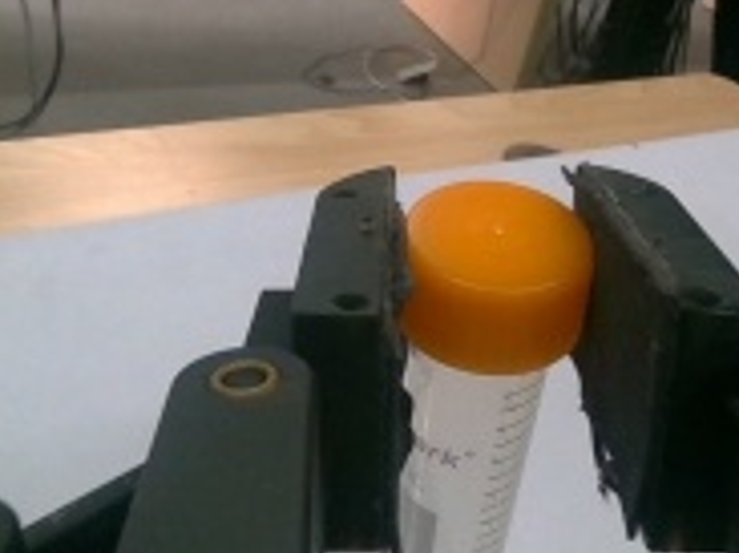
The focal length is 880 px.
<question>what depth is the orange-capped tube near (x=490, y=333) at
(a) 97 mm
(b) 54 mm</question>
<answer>a</answer>
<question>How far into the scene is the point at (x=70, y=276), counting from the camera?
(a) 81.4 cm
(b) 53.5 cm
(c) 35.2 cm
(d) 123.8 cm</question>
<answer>c</answer>
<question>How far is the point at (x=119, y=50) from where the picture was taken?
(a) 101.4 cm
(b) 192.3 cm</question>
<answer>b</answer>
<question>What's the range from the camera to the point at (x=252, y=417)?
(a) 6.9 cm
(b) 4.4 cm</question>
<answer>a</answer>
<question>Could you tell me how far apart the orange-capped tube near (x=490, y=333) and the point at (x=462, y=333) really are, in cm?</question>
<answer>0.3 cm</answer>
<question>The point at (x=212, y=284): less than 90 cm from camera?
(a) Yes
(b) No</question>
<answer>a</answer>
